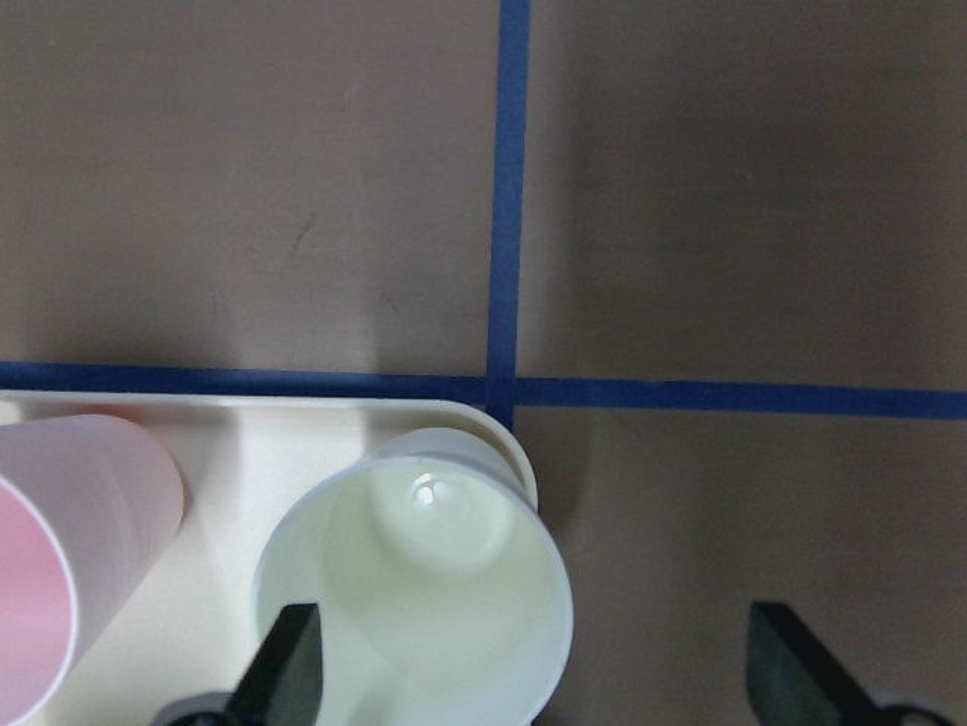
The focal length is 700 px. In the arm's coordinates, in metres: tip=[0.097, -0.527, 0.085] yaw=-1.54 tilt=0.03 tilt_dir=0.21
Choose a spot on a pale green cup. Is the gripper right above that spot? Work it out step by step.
Pale green cup: pixel (417, 592)
Where the gripper would land: (526, 513)
Error right in the picture ~ -0.039 m
Error up in the picture ~ -0.029 m
Picture right, in the arm's axes = (cos(yaw), sin(yaw)) = (cos(-1.54), sin(-1.54)) = (0.031, -1.000)
Picture up, in the arm's axes = (-sin(yaw), cos(yaw)) = (1.000, 0.031)
Move = error right * picture right + error up * picture up = -0.039 * (0.031, -1.000) + (-0.029) * (1.000, 0.031) = (-0.030, 0.038) m
Target = tip + move = (0.097, -0.527) + (-0.030, 0.038) = (0.067, -0.489) m
Distance to move = sqrt((-0.030)**2 + 0.038**2) = 0.048 m
Lined up (within 0.02 m)? 0.048 >= 0.02, so no
